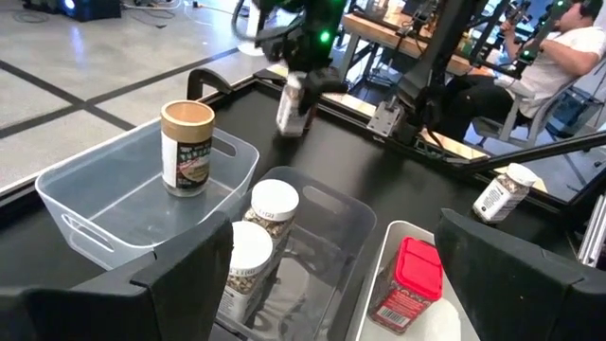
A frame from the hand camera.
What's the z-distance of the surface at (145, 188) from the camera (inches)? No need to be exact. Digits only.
16
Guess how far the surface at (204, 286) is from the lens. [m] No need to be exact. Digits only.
0.08
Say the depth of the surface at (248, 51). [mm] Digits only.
3200
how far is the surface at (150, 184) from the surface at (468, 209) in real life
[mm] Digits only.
553
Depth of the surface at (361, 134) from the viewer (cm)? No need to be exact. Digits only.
71
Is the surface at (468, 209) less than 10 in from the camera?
No
